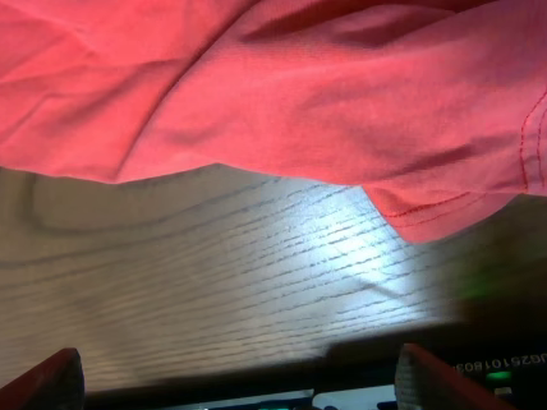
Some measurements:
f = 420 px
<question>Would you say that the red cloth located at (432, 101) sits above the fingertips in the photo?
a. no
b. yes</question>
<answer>b</answer>
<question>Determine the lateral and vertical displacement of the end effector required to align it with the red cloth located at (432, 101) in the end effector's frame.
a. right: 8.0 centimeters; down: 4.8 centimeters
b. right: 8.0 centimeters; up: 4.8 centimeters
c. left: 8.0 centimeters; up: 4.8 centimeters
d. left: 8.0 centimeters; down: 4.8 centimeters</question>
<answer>b</answer>
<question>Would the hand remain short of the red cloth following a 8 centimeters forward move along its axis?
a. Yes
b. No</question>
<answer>a</answer>
